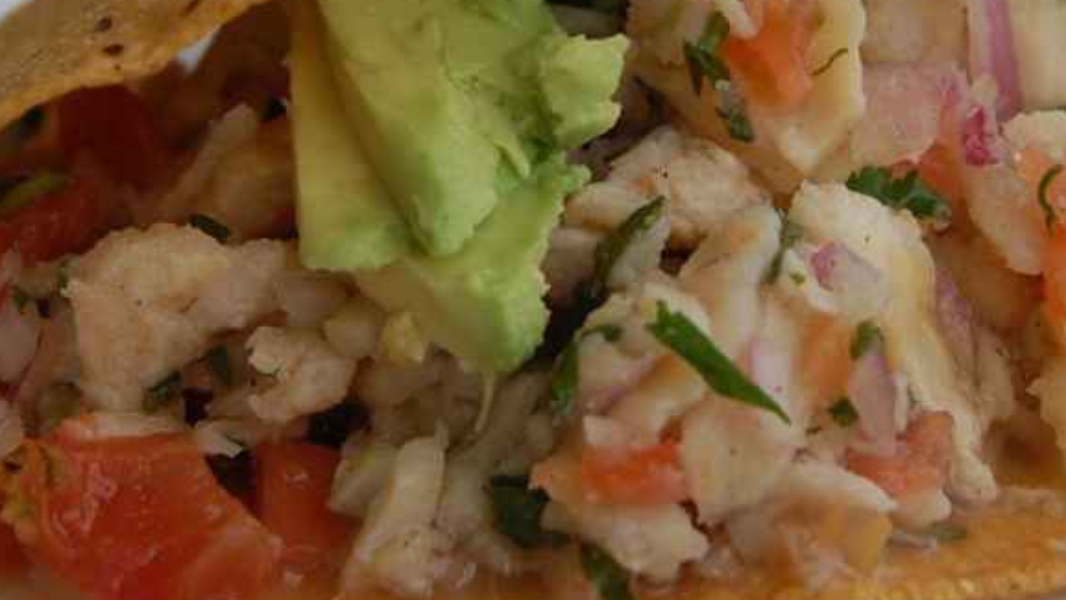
the diced tomato @ x=139, y=523 z distance from camera (inches) = 12
the chopped onion @ x=993, y=26 z-depth (inches) = 13
pixel x=686, y=425 distance from viewpoint (inches) = 11
camera depth of pixel x=813, y=30 (inches) = 12
camera-to-pixel x=196, y=359 distance (inches) = 12
depth at pixel x=584, y=84 (inches) = 12
